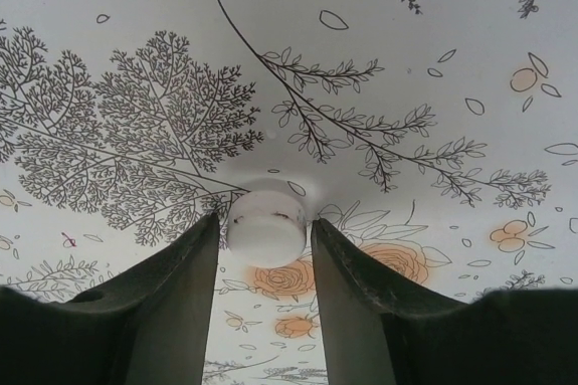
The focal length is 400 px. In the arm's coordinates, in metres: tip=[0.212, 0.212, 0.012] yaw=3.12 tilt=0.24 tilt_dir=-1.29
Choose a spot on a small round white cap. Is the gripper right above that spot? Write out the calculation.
Small round white cap: at (266, 225)
Spot straight below the gripper: (263, 224)
Offset right in the image: about 0.002 m
Offset up in the image: about 0.011 m
Image right, in the arm's axes = (cos(yaw), sin(yaw)) = (cos(3.12), sin(3.12)) = (-1.000, 0.022)
Image up, in the arm's axes = (-sin(yaw), cos(yaw)) = (-0.022, -1.000)
Move = offset right * image right + offset up * image up = 0.002 * (-1.000, 0.022) + 0.011 * (-0.022, -1.000) = (-0.002, -0.011) m
New position = tip + move = (0.212, 0.212) + (-0.002, -0.011) = (0.210, 0.201) m
Distance to move = sqrt((-0.002)^2 + (-0.011)^2) = 0.011 m
Lined up (within 0.02 m)? 0.011 < 0.02, so yes
